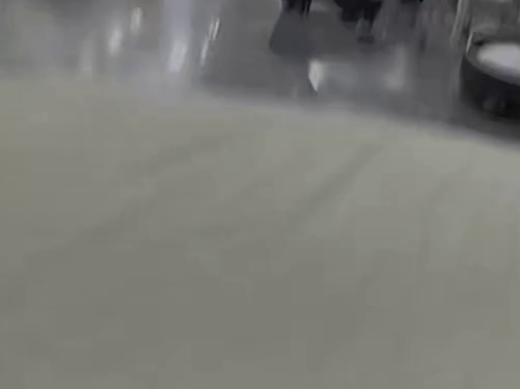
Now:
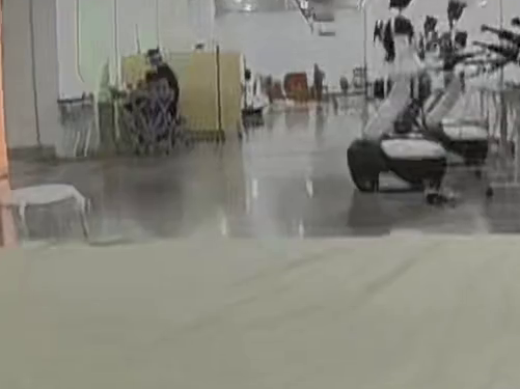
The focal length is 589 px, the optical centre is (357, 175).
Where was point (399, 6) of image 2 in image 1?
out of view
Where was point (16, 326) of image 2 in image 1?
out of view
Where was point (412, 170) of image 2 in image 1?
[347, 0]
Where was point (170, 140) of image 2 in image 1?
out of view
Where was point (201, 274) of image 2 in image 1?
[105, 140]
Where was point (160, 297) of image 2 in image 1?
[51, 175]
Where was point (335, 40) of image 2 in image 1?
out of view
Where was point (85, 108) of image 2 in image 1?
out of view
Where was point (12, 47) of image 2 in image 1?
out of view
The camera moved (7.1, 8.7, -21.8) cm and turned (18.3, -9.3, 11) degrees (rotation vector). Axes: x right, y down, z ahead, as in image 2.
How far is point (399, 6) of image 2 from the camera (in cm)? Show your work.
Match in image 1: out of view, so can't triangulate
Depth ≈ 425.9 cm
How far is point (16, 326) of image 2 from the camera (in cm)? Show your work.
Match in image 1: out of view, so can't triangulate
Depth ≈ 76.7 cm
